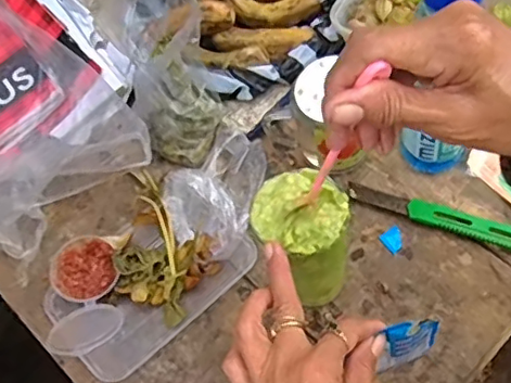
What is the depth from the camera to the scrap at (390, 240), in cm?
54.9
